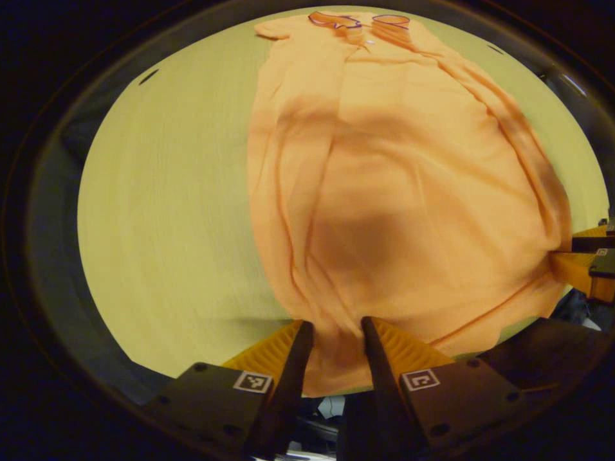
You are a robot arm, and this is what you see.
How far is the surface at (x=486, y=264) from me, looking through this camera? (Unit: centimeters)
Depth: 12 centimeters.
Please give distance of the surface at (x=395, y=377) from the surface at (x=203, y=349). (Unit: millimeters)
I'd say 184 millimeters.
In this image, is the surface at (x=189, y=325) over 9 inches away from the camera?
nope
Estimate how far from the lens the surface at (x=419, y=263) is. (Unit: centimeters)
Around 13 centimeters.
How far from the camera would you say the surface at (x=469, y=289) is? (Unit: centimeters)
Its depth is about 12 centimeters.
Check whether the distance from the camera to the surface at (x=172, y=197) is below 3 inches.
nope
